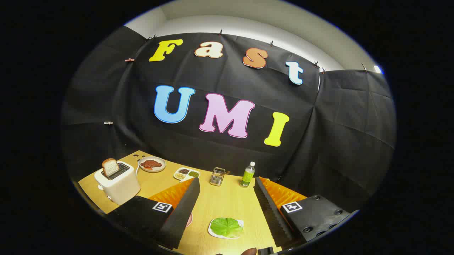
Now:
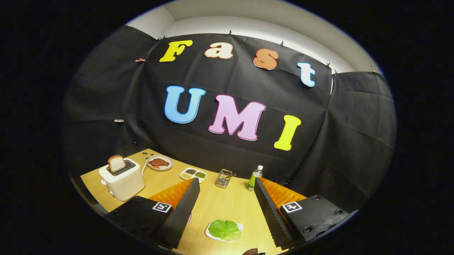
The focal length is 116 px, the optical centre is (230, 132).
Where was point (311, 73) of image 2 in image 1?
[299, 72]
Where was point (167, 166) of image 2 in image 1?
[160, 167]
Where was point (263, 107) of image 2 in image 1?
[252, 105]
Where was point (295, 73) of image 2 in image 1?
[283, 71]
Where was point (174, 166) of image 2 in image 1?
[167, 167]
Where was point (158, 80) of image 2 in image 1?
[148, 80]
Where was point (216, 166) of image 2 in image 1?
[208, 165]
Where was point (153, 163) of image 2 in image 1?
[145, 165]
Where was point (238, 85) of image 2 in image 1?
[228, 84]
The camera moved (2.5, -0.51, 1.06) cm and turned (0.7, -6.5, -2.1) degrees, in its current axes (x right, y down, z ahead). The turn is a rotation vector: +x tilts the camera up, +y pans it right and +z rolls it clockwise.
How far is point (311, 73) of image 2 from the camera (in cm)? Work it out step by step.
Same point in image 1: (299, 72)
Lens distortion: too large to triangulate
Estimated depth: about 65.9 cm
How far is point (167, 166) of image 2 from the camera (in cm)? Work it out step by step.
Same point in image 1: (160, 167)
Lens distortion: too large to triangulate
Estimated depth: about 69.1 cm
